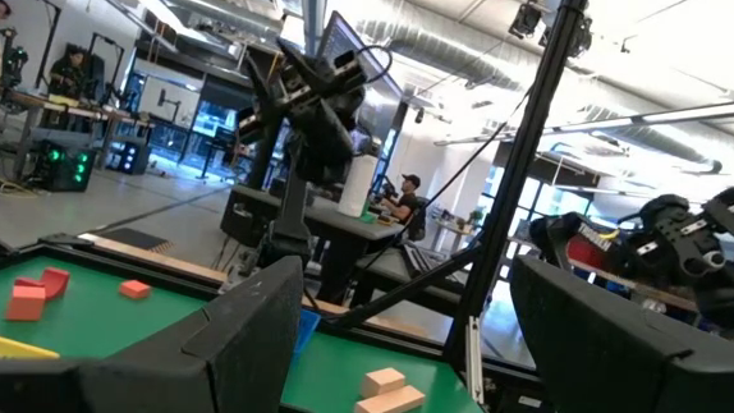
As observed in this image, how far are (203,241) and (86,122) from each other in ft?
6.668

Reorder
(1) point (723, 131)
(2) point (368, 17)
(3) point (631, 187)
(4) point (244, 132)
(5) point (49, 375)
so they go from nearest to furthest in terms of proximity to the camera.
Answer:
(5) point (49, 375)
(4) point (244, 132)
(2) point (368, 17)
(1) point (723, 131)
(3) point (631, 187)

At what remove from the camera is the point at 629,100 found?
13.377 feet

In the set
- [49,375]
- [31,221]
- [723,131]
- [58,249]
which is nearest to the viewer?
[49,375]

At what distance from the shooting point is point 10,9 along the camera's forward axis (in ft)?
11.822

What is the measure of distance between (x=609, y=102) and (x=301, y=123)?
14.475ft

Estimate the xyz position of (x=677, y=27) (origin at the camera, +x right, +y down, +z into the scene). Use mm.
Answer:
(2392, -1381, 3172)

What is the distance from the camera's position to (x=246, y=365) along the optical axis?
0.071 m

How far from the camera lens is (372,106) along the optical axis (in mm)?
1374

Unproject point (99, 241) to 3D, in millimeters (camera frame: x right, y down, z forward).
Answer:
(-490, 63, 749)

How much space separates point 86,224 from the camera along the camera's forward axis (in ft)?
10.755

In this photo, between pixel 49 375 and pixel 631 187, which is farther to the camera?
pixel 631 187

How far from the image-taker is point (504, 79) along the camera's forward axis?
3981 millimetres

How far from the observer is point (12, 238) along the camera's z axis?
103.27 inches

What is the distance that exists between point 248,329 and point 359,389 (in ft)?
1.803

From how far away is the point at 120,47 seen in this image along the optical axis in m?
4.590

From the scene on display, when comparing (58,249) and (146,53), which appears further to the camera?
(146,53)

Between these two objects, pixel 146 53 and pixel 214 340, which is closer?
pixel 214 340

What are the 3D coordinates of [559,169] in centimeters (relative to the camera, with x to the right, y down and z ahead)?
(219.2, -42.2, 471.1)

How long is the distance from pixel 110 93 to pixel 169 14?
1119mm

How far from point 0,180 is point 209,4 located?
258.9 cm

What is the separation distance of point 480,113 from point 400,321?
4.089 m

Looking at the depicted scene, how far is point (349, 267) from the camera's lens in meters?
1.113
